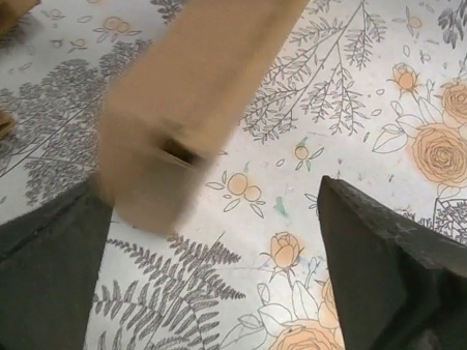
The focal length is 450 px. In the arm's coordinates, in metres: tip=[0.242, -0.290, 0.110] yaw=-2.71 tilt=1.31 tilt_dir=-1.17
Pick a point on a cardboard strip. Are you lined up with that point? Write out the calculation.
Cardboard strip: pixel (212, 56)
Where the gripper would land if it went straight down: (219, 189)
Error right in the picture ≈ -0.004 m
Error up in the picture ≈ 0.022 m
Picture right, in the arm's axes = (cos(yaw), sin(yaw)) = (cos(-2.71), sin(-2.71)) = (-0.908, -0.418)
Picture up, in the arm's axes = (-sin(yaw), cos(yaw)) = (0.418, -0.908)
Move = error right × picture right + error up × picture up = -0.004 × (-0.908, -0.418) + 0.022 × (0.418, -0.908) = (0.013, -0.018) m
Goal = tip + move = (0.242, -0.290) + (0.013, -0.018) = (0.255, -0.308) m
Distance to move = √(0.013² + (-0.018)²) = 0.022 m
Lined up (within 0.02 m)? 0.022 ≥ 0.02, so no
